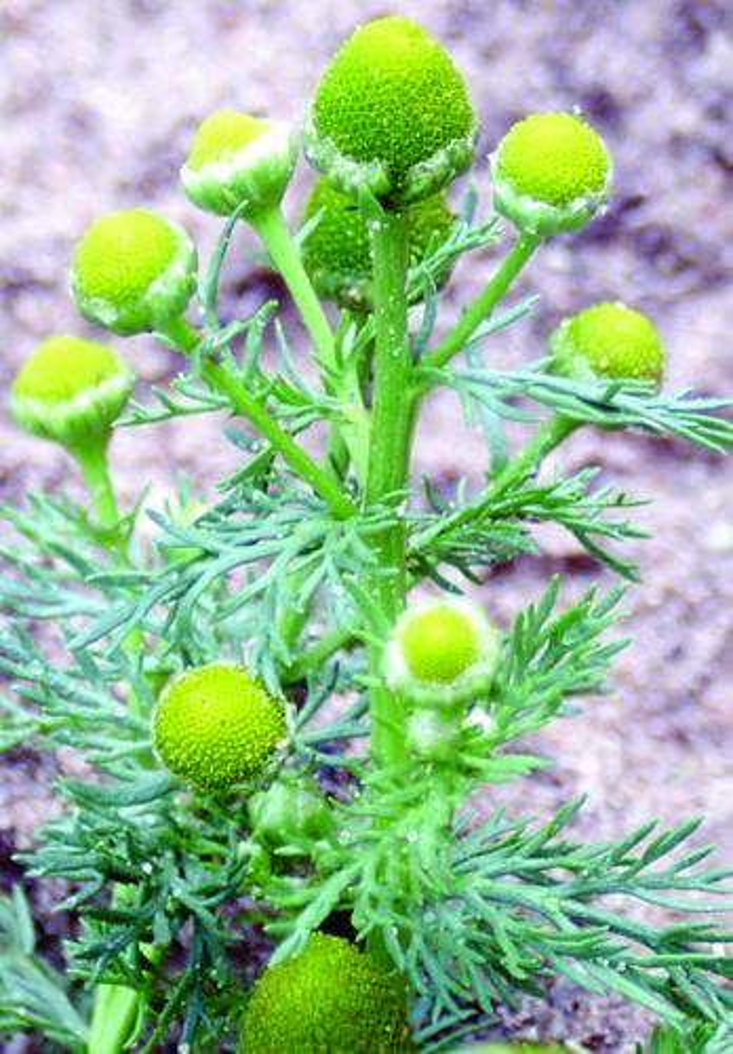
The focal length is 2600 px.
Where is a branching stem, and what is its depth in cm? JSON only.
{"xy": [388, 462], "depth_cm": 14.0}
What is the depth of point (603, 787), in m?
0.18
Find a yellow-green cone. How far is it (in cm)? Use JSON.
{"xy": [390, 114], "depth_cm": 12.9}
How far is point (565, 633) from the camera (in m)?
0.14
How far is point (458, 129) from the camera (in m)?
0.13
